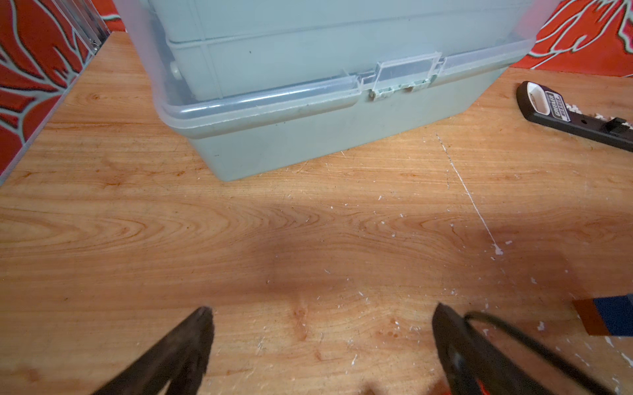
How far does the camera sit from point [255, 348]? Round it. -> roughly 20 cm
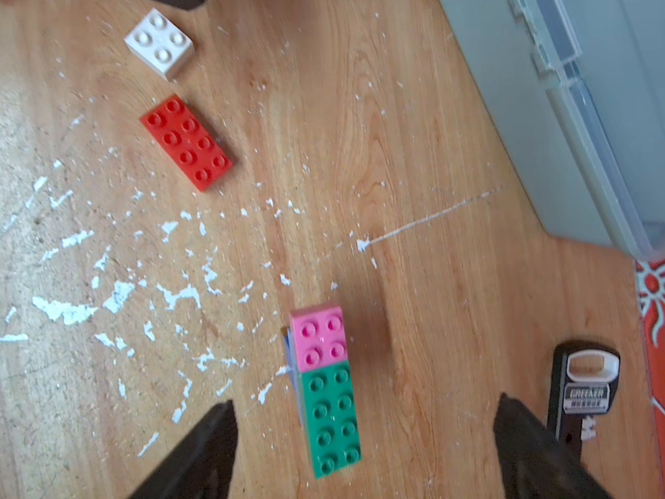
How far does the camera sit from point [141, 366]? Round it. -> roughly 30 cm
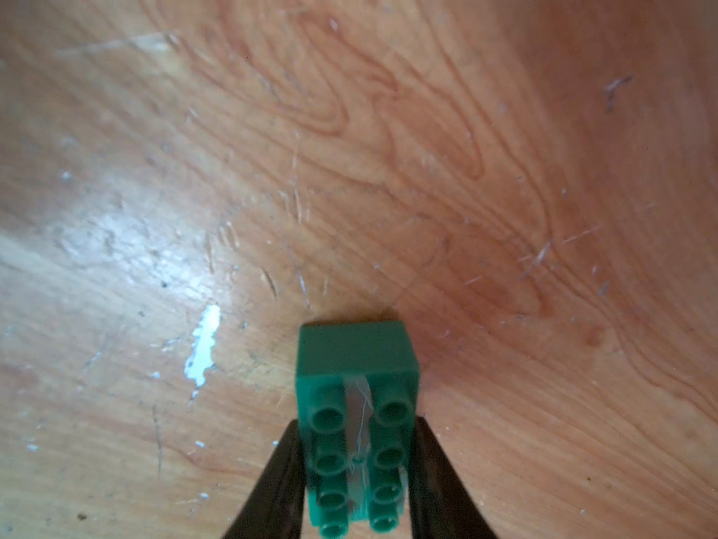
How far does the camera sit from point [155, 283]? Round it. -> roughly 8 cm
